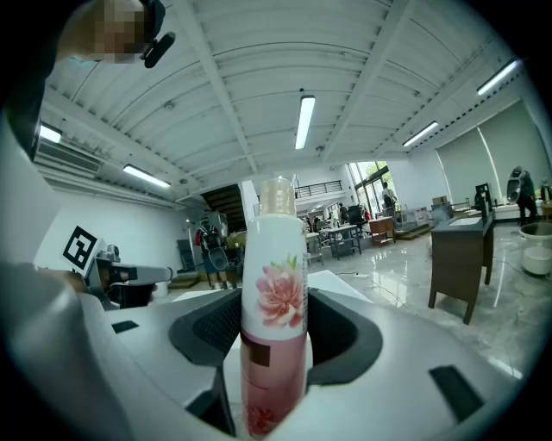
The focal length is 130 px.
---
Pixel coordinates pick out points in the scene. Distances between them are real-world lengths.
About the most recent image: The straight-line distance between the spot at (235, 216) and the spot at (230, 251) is 1.50 metres.
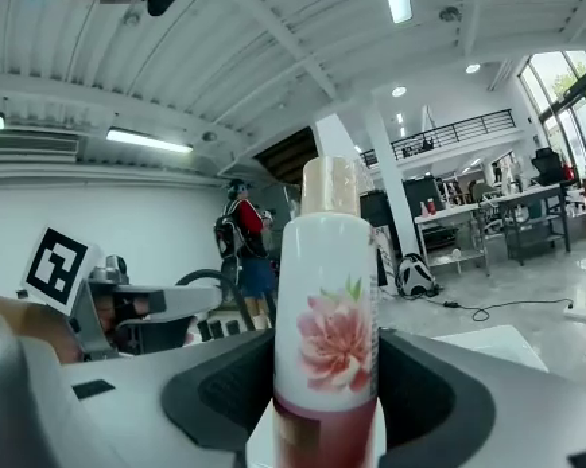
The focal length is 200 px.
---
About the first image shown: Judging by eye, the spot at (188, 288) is 2.79 metres from the camera.
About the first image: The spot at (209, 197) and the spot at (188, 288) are 2.79 metres apart.
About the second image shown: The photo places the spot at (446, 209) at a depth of 2.01 metres.
